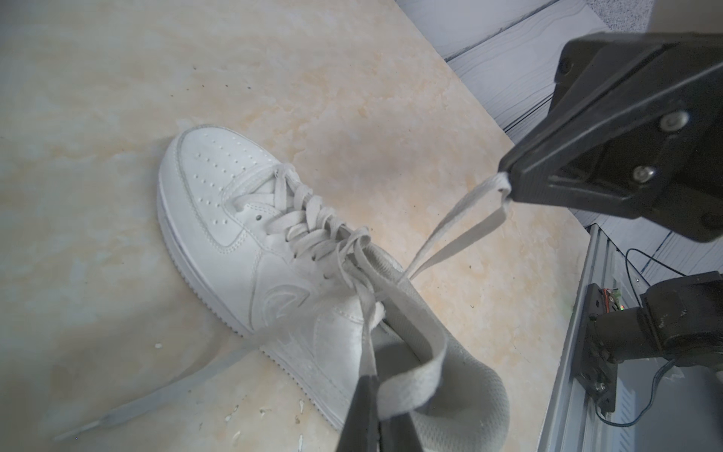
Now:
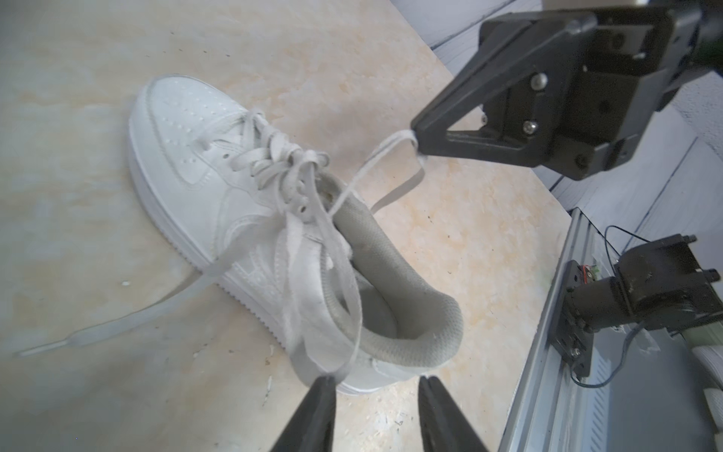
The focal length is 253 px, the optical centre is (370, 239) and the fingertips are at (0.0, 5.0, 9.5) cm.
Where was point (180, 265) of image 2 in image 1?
[210, 320]
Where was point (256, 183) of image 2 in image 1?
[292, 250]
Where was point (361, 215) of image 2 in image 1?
[399, 282]
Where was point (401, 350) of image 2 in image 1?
[447, 438]
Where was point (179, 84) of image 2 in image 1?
[209, 136]
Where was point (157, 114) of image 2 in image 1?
[188, 171]
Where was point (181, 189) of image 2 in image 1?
[213, 250]
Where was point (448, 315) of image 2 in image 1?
[493, 396]
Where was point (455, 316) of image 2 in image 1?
[500, 398]
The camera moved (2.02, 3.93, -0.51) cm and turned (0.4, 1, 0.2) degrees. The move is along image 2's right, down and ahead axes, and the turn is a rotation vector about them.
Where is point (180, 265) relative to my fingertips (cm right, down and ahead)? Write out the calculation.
Match in image 1: (210, 320)
Lens distortion: small
Corrected for the turn = (210, 320) rotated by (-0.4, -1, -0.2) degrees = (204, 323)
Disparity in y = 323 - 265 = 58 px
Pixels from centre = 323 - 239 = 84 px
Depth = (focal length · move down - pixels from centre · move ahead) / disparity = (253 · 3.93 - 84 · (-0.51)) / 58 = (994.29 - (-42.84)) / 58 = 1037.13 / 58 = 17.9 cm
Right of the camera ≈ -13.5 cm
Down from the camera ≈ 1.7 cm
From the fingertips = (right, down, depth) - fingertips = (-13.5, 1.7, 17.9) - (0.0, 5.0, 9.5) = (-13.5, -3.3, 8.4) cm
Between the fingers? no
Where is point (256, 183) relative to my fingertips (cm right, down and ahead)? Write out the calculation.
Match in image 1: (292, 250)
Lens distortion: small
Corrected for the turn = (292, 250) rotated by (-0.4, -1, -0.2) degrees = (287, 252)
Disparity in y = 252 - 183 = 69 px
Pixels from centre = 252 - 239 = 13 px
Depth = (focal length · move down - pixels from centre · move ahead) / disparity = (253 · 3.93 - 13 · (-0.51)) / 69 = (994.29 - (-6.63)) / 69 = 1000.92 / 69 = 14.5 cm
Right of the camera ≈ -6.5 cm
Down from the camera ≈ -3.0 cm
From the fingertips = (right, down, depth) - fingertips = (-6.5, -3.0, 14.5) - (0.0, 5.0, 9.5) = (-6.5, -8.0, 5.0) cm
Between the fingers? no
